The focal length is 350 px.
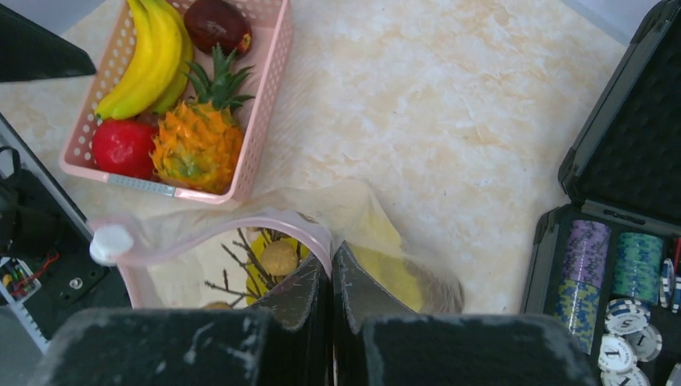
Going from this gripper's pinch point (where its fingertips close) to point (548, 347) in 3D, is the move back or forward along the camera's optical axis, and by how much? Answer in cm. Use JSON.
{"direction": "back", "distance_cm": 11.8}

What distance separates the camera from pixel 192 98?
1.421 ft

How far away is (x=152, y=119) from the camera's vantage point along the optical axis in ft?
1.47

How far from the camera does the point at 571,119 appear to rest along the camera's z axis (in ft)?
1.54

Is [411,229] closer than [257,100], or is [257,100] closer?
[257,100]

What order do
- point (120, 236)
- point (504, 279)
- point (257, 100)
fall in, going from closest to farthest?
1. point (120, 236)
2. point (257, 100)
3. point (504, 279)

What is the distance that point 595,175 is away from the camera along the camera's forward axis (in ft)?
1.27

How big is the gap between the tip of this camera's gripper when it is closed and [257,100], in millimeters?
294

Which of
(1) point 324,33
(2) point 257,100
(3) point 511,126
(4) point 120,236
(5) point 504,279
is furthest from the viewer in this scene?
(1) point 324,33

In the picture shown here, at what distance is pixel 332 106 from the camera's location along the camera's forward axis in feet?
1.59

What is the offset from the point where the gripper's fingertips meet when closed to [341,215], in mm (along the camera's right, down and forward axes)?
(5, 5, 290)

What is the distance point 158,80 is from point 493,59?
452 mm

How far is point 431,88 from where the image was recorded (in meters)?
0.49

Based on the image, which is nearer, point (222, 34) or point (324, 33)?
point (222, 34)

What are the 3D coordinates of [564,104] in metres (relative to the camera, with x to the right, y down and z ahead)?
(0.308, -0.124, 0.474)

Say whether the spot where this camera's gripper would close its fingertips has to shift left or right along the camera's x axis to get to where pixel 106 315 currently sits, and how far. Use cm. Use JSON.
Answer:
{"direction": "left", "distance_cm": 1.9}

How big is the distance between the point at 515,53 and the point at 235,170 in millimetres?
422

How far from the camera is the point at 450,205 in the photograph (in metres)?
0.45

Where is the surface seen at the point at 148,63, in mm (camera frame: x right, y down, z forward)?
(-244, -168, 438)

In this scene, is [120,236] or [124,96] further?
[124,96]

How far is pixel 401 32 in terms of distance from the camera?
50.7cm

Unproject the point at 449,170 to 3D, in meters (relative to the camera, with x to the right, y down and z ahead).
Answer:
(0.143, -0.032, 0.458)

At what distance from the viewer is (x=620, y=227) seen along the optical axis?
1.245 feet

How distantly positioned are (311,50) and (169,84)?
0.20m

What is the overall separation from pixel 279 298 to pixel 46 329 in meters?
0.51

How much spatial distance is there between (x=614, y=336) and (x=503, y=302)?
109 millimetres

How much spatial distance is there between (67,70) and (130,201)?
0.33 metres
